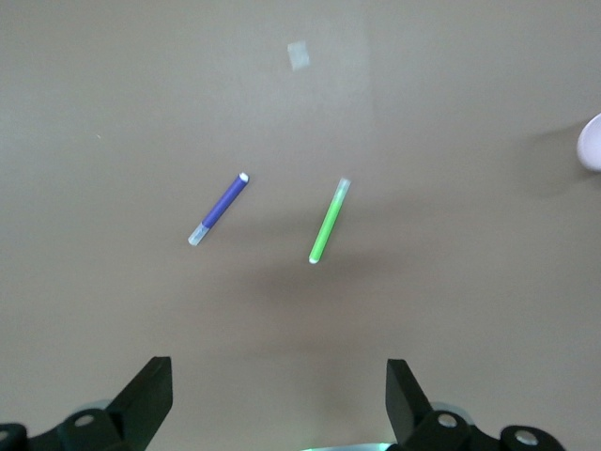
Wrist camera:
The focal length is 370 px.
Input: In the approach direction, what's the distance between the fingertips and the green pen at (329, 223)? Round it.
Output: The green pen at (329, 223): 37cm.
Input: Is the gripper pointing at the green pen at (329, 223) tightly enough, meaning within 4.4cm? Answer yes or no.
Output: no
